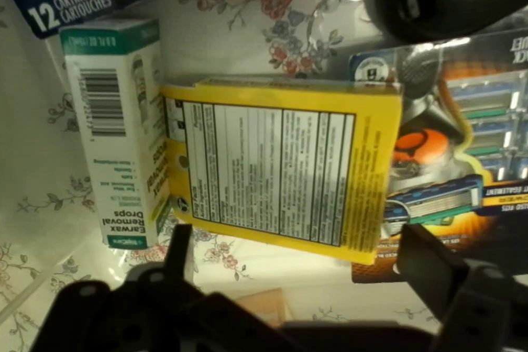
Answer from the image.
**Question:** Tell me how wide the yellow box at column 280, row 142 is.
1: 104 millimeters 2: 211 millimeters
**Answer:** 1

